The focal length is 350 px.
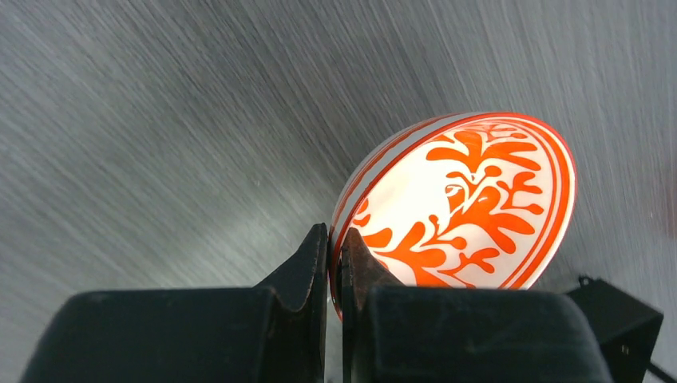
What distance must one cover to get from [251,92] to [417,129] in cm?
9.4

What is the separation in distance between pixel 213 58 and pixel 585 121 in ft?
0.906

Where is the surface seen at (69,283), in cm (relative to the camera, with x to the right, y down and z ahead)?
(-14.2, 4.8, 18.1)

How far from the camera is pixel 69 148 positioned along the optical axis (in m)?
0.159

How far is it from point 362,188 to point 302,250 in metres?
0.030

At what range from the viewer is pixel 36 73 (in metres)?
0.146

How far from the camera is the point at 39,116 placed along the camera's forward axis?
0.151 metres

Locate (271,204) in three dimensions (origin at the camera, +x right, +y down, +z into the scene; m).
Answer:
(-0.039, 0.006, 0.204)

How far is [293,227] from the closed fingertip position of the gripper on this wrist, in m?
0.070

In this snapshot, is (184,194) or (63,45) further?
(184,194)

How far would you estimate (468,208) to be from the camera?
184mm

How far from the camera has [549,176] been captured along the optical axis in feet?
0.507

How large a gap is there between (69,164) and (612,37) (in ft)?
1.159

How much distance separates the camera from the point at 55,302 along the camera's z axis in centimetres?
18.2

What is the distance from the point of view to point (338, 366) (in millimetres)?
63

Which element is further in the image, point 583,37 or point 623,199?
point 623,199

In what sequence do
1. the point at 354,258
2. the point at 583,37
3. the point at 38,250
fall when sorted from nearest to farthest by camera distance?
the point at 354,258, the point at 38,250, the point at 583,37

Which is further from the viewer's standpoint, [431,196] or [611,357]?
[611,357]

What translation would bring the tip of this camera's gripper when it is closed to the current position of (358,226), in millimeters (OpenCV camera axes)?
(13, -2, 18)

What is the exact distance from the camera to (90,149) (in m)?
0.163

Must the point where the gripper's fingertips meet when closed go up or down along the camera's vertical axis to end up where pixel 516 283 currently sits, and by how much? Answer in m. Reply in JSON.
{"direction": "down", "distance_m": 0.027}

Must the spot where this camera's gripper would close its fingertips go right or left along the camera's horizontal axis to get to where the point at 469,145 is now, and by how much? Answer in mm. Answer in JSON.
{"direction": "right", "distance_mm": 65}

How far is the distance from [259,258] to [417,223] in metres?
0.099

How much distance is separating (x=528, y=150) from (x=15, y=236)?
0.243 m

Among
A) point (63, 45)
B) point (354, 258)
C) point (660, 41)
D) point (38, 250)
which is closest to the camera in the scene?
point (354, 258)

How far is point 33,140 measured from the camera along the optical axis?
0.154 meters

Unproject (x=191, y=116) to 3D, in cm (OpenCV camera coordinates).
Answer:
(-7.4, -3.9, 17.3)
